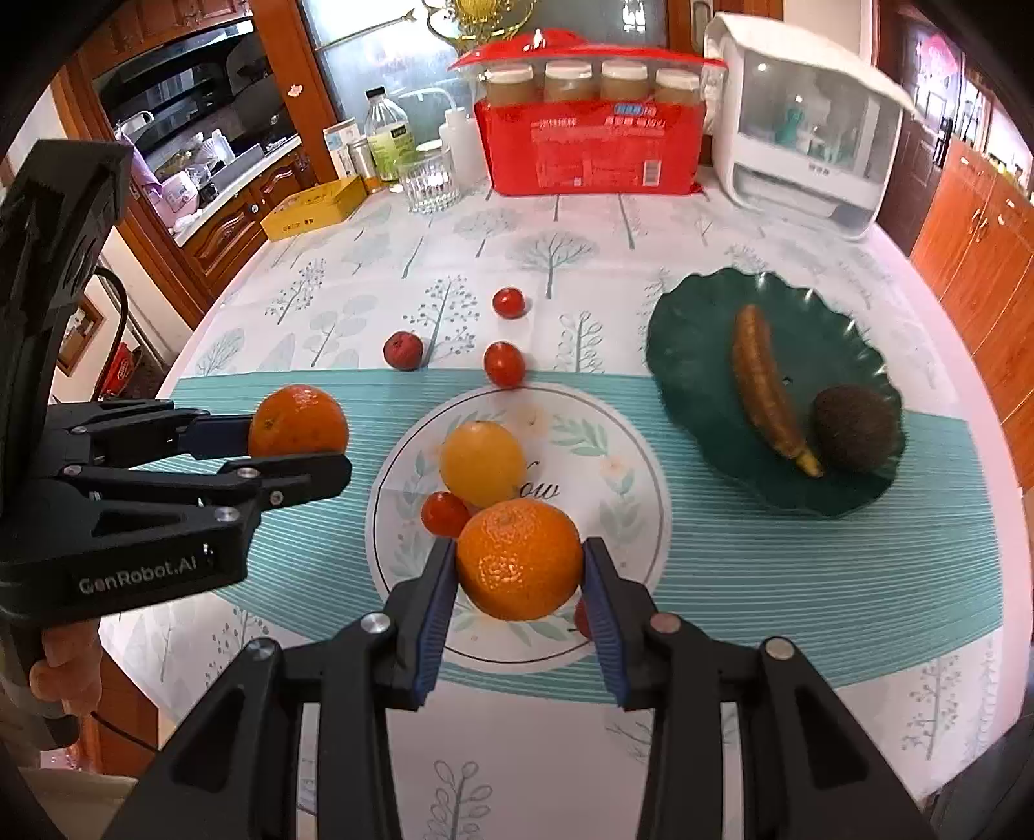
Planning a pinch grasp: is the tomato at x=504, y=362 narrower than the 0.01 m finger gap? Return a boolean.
False
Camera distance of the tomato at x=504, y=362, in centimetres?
About 27.9 cm.
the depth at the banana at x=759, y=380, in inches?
About 9.0 in.
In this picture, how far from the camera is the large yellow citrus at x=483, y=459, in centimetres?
About 22.4 cm.
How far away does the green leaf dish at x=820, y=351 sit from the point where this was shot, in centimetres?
About 27.0 cm.
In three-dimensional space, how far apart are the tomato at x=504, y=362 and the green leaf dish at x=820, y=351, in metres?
About 0.281 m.
